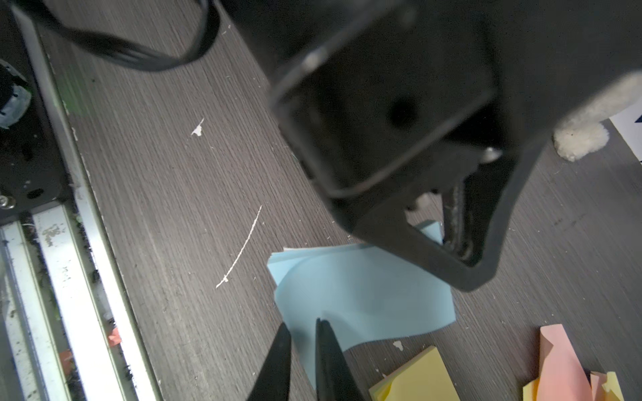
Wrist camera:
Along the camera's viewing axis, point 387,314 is 94 mm out.
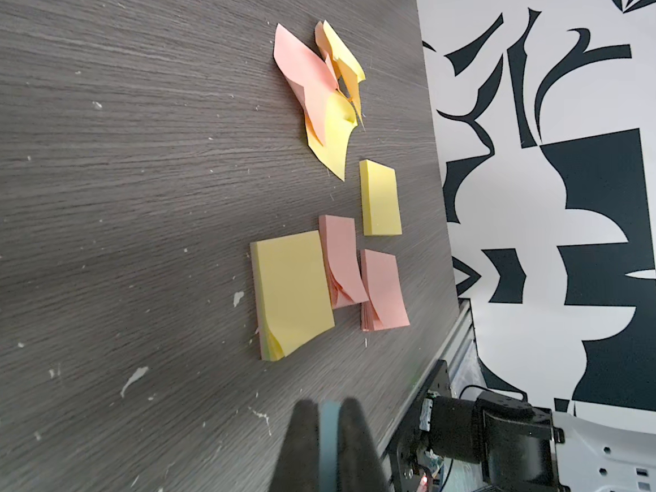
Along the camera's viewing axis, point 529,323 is 724 mm out.
